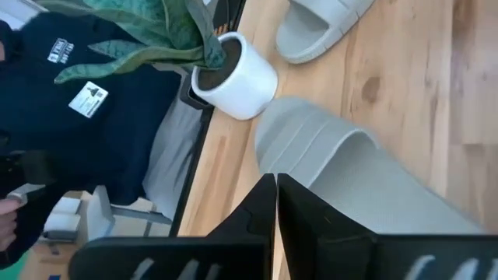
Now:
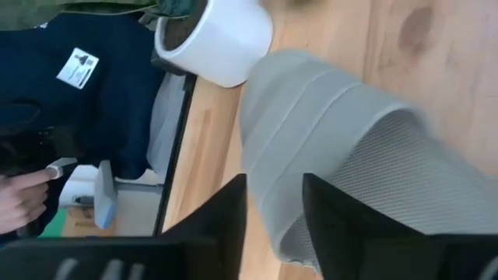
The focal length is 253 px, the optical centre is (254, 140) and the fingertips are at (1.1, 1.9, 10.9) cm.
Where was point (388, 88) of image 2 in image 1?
[356, 123]
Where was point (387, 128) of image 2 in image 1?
[352, 147]
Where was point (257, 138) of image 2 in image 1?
[270, 156]
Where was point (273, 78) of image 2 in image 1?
[283, 114]
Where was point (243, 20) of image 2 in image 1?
[260, 74]
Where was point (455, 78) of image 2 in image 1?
[393, 119]
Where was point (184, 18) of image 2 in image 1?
[217, 69]
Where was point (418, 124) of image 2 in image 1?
[371, 144]
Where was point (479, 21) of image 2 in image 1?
[403, 88]
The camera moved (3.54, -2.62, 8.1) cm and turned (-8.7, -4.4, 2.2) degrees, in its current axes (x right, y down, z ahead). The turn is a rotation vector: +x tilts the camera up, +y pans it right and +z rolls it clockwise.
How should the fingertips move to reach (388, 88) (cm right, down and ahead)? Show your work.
Match in image 1: (356, 123)
Lens distortion: small
Without the rotation = (356, 123) rotated by (8.7, 4.4, -2.2) degrees = (381, 78)
Parallax in y = 78 − 88 = -10 px
Pixels from centre = 78 − 140 = -62 px
Depth = (focal length × move down − pixels from centre × move ahead) / parallax = (253 × (-2.62) − (-62) × 8.1) / (-10) = (-662.86 − (-502.2)) / (-10) = -160.66 / (-10) = 16.1 cm
Right of the camera = (x − centre x) × depth / focal length = (388 − 254) × 16.1 / 253 = 8.5 cm
Down from the camera = (y − centre y) × depth / focal length = (88 − 140) × 16.1 / 253 = -3.3 cm
From the fingertips = (right, down, depth) − fingertips = (8.5, -3.3, 16.1) − (1.1, 1.9, 10.9) = (7.4, -5.2, 5.2) cm
Between the fingers? no
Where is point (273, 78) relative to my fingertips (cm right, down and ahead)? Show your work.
Match in image 1: (283, 114)
Lens distortion: small
Without the rotation = (283, 114) rotated by (8.7, 4.4, -2.2) degrees = (302, 72)
Parallax in x = 302 − 273 = 29 px
Pixels from centre = 302 − 254 = 48 px
Depth = (focal length × move right − pixels from centre × move ahead) / parallax = (253 × 3.54 − 48 × 8.1) / 29 = (895.62 − 388.8) / 29 = 506.82 / 29 = 17.5 cm
Right of the camera = (x − centre x) × depth / focal length = (273 − 254) × 17.5 / 253 = 1.3 cm
Down from the camera = (y − centre y) × depth / focal length = (78 − 140) × 17.5 / 253 = -4.3 cm
From the fingertips = (right, down, depth) − fingertips = (1.3, -4.3, 17.5) − (1.1, 1.9, 10.9) = (0.2, -6.2, 6.6) cm
Between the fingers? no
